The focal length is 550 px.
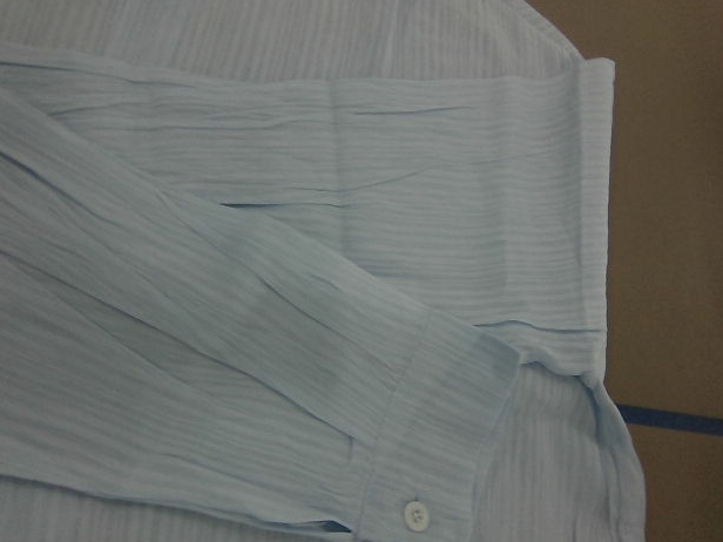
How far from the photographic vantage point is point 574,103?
1.093 feet

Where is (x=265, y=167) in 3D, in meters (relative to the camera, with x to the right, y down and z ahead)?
(-0.045, -0.049, 0.258)

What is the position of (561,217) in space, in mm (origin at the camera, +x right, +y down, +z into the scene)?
(113, -30, 310)

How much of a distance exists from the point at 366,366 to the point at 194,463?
8.4cm

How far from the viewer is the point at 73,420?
203mm

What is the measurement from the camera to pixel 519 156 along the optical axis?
314 millimetres

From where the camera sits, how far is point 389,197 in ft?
0.910

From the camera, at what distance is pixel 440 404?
0.259 m

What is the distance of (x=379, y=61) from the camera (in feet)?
0.974

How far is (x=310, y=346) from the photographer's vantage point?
0.242 meters

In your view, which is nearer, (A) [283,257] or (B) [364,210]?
(A) [283,257]

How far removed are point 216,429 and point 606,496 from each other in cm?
19.6

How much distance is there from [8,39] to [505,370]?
0.271 meters

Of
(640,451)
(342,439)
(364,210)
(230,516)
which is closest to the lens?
(230,516)

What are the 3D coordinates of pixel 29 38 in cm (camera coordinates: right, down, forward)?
(-14.3, -10.1, 23.5)

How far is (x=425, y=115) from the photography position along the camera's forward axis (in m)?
0.299

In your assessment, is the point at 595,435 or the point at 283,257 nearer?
the point at 283,257

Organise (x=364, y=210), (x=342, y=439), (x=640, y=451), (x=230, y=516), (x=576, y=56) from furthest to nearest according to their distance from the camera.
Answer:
(x=576, y=56) → (x=640, y=451) → (x=364, y=210) → (x=342, y=439) → (x=230, y=516)

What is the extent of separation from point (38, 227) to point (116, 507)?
113 millimetres

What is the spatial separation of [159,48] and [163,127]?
41 millimetres

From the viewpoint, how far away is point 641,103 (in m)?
0.367

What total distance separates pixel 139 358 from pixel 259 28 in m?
0.172

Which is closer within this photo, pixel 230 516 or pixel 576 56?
pixel 230 516
